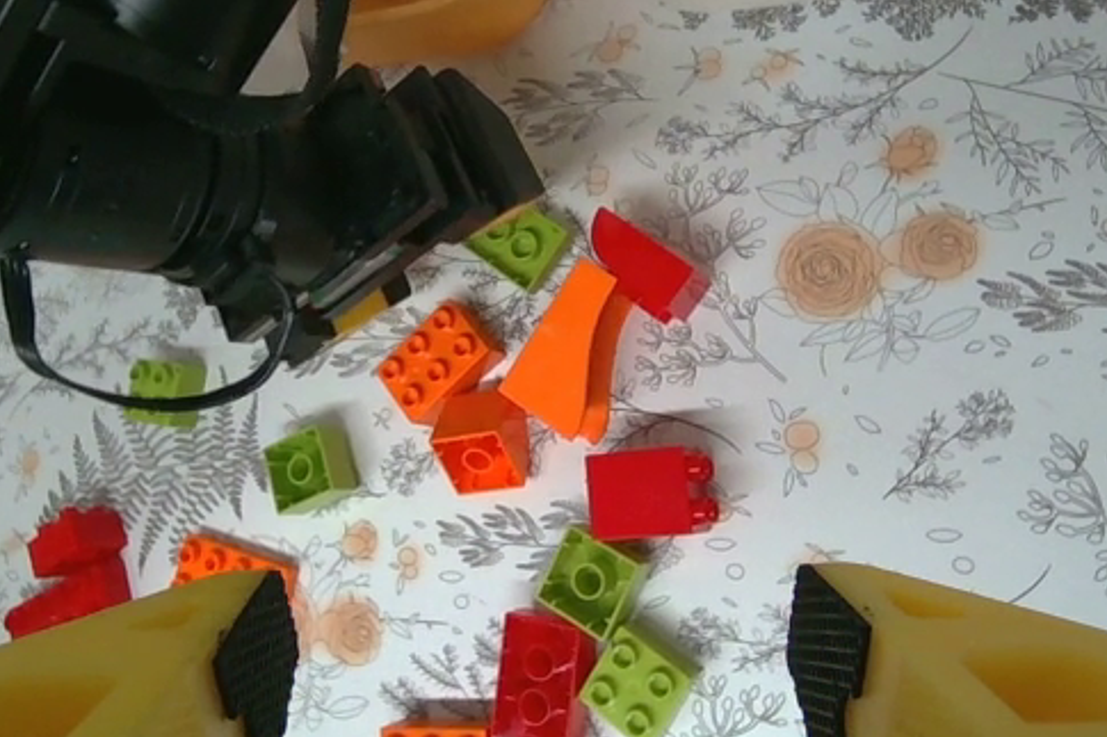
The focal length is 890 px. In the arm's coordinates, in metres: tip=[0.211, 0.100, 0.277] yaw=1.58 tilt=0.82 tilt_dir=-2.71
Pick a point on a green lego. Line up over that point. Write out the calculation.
Green lego: pixel (640, 685)
Going straight down, the gripper lands at: (830, 550)
Offset right in the picture ≈ -0.069 m
Offset up in the picture ≈ -0.045 m
Picture right, in the arm's axes = (cos(yaw), sin(yaw)) = (cos(1.58), sin(1.58)) = (-0.009, 1.000)
Picture up, in the arm's axes = (-sin(yaw), cos(yaw)) = (-1.000, -0.009)
Move = offset right × picture right + offset up × picture up = -0.069 × (-0.009, 1.000) + (-0.045) × (-1.000, -0.009) = (0.046, -0.069) m
New position = tip + move = (0.211, 0.100) + (0.046, -0.069) = (0.257, 0.031) m
Distance to move = √(0.046² + (-0.069)²) = 0.083 m
Lined up before the move (within 0.02 m)? 0.083 ≥ 0.02, so no
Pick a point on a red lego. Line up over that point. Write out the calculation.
Red lego: pixel (644, 491)
Going straight down, the gripper lands at: (830, 550)
Offset right in the picture ≈ -0.060 m
Offset up in the picture ≈ 0.023 m
Picture right, in the arm's axes = (cos(yaw), sin(yaw)) = (cos(1.58), sin(1.58)) = (-0.009, 1.000)
Picture up, in the arm's axes = (-sin(yaw), cos(yaw)) = (-1.000, -0.009)
Move = offset right × picture right + offset up × picture up = -0.060 × (-0.009, 1.000) + 0.023 × (-1.000, -0.009) = (-0.022, -0.060) m
New position = tip + move = (0.211, 0.100) + (-0.022, -0.060) = (0.189, 0.040) m
Distance to move = √((-0.022)² + (-0.060)²) = 0.064 m
Lined up before the move (within 0.02 m)? 0.064 ≥ 0.02, so no
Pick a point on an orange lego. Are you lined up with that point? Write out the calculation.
Orange lego: pixel (450, 350)
Going straight down, the gripper lands at: (830, 550)
Offset right in the picture ≈ -0.146 m
Offset up in the picture ≈ 0.085 m
Picture right, in the arm's axes = (cos(yaw), sin(yaw)) = (cos(1.58), sin(1.58)) = (-0.009, 1.000)
Picture up, in the arm's axes = (-sin(yaw), cos(yaw)) = (-1.000, -0.009)
Move = offset right × picture right + offset up × picture up = -0.146 × (-0.009, 1.000) + 0.085 × (-1.000, -0.009) = (-0.084, -0.147) m
New position = tip + move = (0.211, 0.100) + (-0.084, -0.147) = (0.127, -0.047) m
Distance to move = √((-0.084)² + (-0.147)²) = 0.169 m
Lined up (within 0.02 m)? 0.169 ≥ 0.02, so no
